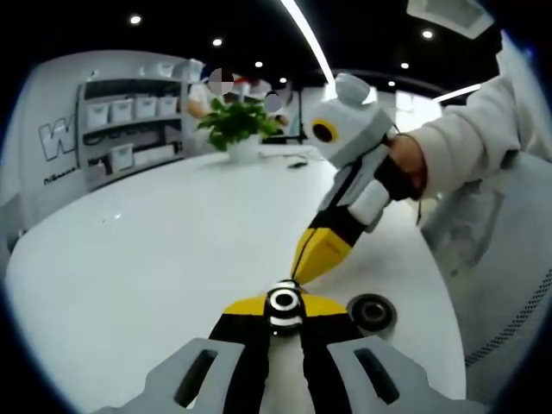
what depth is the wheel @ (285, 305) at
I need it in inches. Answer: ~4.8 in
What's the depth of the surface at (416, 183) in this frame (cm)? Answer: ~15.3 cm
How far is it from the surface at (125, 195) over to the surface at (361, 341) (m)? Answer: ~0.668 m
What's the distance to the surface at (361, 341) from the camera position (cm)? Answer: ~5.4 cm
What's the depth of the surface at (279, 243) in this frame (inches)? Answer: ~8.8 in
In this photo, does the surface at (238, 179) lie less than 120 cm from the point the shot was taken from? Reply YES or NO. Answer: YES
